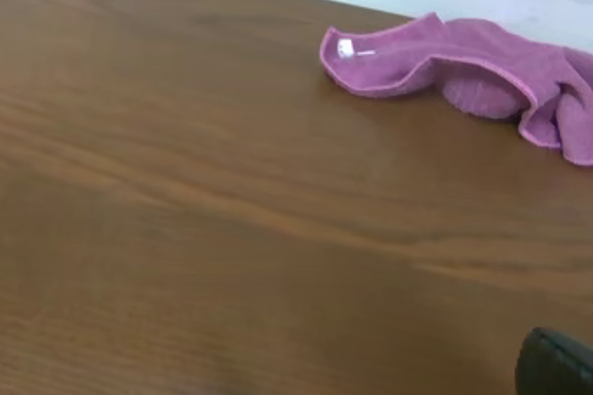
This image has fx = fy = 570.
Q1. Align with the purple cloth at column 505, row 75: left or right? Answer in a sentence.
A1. To center on the purple cloth at column 505, row 75, the arm must translate right.

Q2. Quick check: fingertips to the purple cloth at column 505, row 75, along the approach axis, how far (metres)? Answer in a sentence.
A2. Looking down the gripper's axis, the fingertips are behind the purple cloth at column 505, row 75 by 0.321 m.

